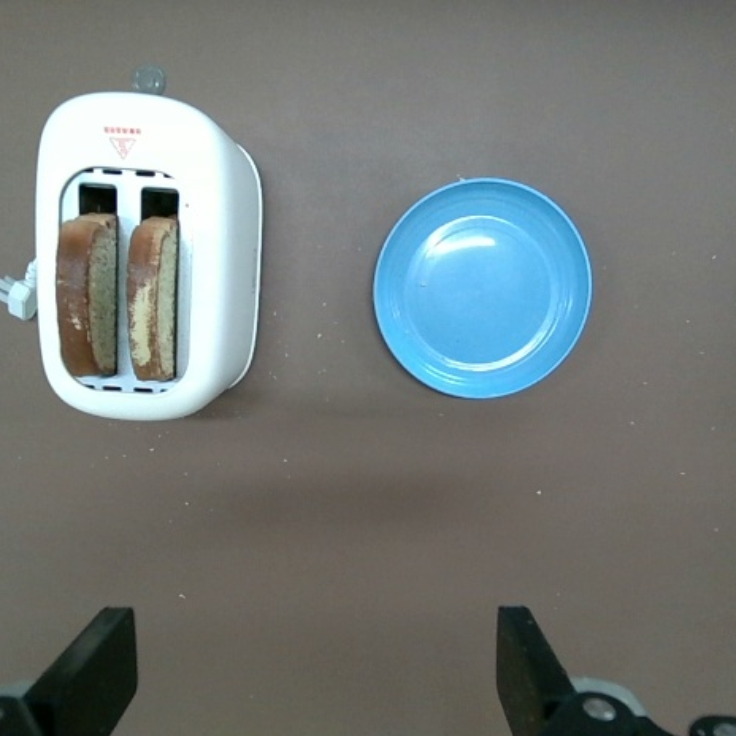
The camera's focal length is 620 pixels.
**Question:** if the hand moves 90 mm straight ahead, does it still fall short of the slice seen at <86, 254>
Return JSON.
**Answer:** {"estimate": true}

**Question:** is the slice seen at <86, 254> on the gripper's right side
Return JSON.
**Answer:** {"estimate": false}

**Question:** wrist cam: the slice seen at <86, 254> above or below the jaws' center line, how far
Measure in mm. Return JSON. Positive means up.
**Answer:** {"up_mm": 123}

